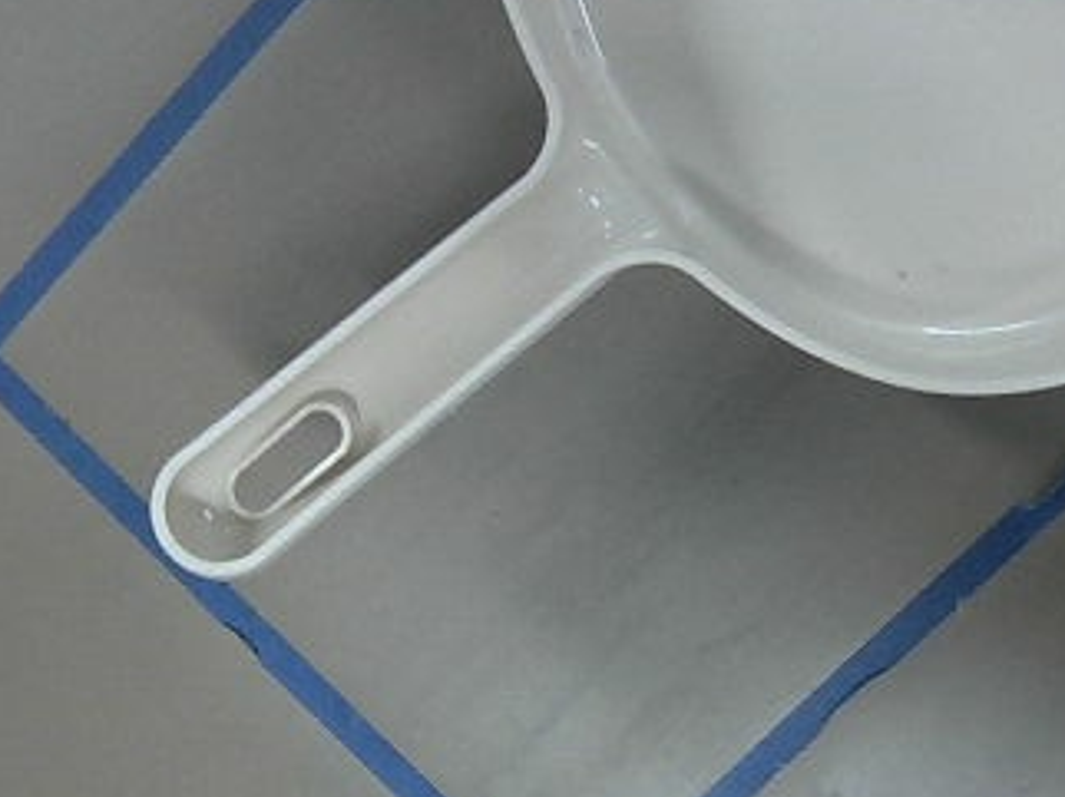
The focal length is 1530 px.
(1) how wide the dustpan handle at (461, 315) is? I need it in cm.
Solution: 3.4
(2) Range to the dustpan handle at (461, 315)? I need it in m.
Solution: 0.392
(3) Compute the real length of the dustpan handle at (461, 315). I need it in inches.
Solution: 6.1
